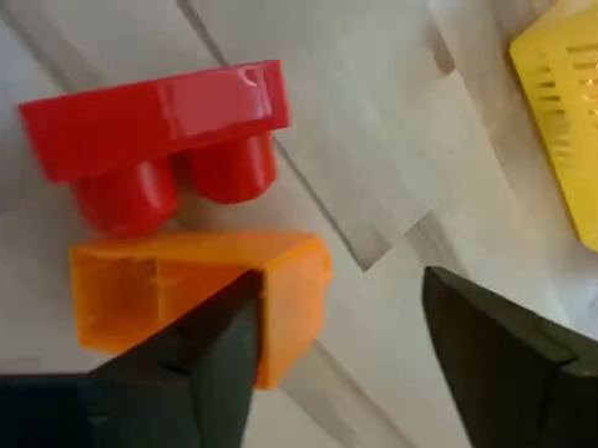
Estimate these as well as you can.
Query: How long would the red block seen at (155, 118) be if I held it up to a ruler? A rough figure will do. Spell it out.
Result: two inches
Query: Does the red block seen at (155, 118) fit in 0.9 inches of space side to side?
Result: no
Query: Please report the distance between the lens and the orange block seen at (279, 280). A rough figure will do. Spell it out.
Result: four inches
